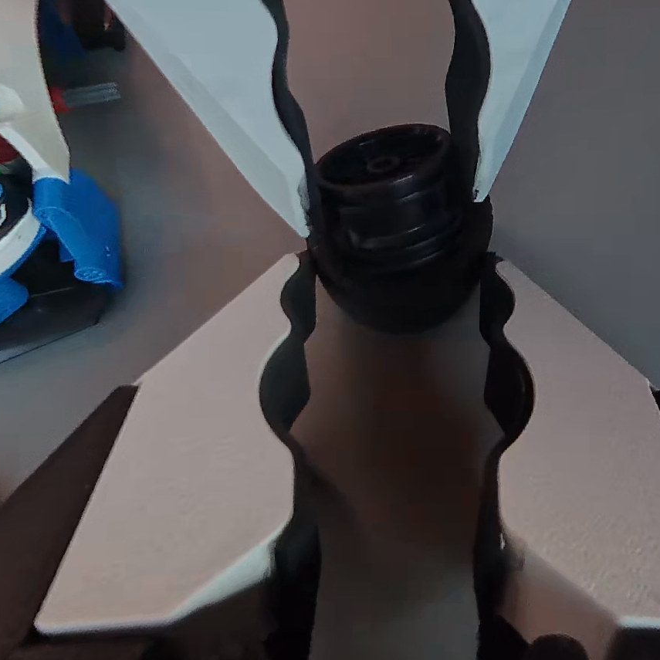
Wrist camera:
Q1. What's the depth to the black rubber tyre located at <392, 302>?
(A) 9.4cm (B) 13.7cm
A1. (B)

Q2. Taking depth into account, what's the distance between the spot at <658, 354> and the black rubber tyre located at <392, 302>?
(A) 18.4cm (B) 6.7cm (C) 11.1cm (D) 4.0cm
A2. (B)

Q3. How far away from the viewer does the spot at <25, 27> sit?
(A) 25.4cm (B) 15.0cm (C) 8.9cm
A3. (B)

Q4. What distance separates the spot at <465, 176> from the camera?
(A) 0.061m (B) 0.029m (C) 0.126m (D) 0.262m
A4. (C)

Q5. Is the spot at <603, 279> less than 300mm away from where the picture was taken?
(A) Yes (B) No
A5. (A)

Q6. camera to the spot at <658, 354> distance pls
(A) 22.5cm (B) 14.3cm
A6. (B)

